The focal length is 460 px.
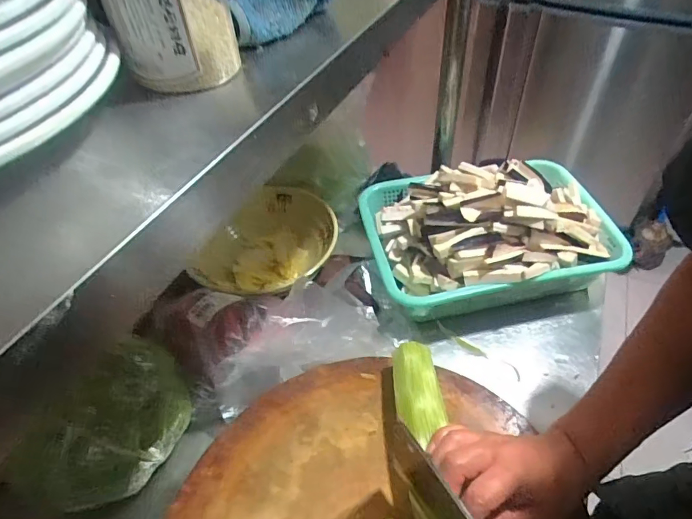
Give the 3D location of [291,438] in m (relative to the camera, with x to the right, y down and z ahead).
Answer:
(-0.052, 0.177, 0.460)

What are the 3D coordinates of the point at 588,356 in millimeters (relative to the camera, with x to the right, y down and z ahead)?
(321, 129, 573)

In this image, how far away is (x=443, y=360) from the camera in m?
0.593

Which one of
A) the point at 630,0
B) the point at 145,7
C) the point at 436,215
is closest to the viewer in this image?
the point at 145,7

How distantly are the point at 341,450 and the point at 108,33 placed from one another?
0.382 metres

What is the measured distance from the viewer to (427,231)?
581mm

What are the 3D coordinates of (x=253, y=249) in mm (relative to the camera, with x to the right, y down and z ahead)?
(-135, -15, 704)

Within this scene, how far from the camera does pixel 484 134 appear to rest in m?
1.699

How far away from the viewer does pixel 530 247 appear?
0.581 m

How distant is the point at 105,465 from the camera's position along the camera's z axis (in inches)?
17.67

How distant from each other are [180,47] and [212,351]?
348mm

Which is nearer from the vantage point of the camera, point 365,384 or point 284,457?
point 284,457

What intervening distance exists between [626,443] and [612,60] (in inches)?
69.05

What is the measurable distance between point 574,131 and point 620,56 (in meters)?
0.323

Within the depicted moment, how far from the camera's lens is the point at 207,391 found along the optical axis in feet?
1.805

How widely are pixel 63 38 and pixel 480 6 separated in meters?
1.174

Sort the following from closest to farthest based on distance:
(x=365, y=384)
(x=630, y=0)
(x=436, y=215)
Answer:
(x=365, y=384) → (x=436, y=215) → (x=630, y=0)

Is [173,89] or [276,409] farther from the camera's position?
[276,409]

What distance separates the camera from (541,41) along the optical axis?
1.406 m

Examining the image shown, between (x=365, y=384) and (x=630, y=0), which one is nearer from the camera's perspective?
(x=365, y=384)

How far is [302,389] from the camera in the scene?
49.6 cm

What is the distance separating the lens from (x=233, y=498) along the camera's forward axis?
0.426 m

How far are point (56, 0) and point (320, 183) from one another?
1.553ft
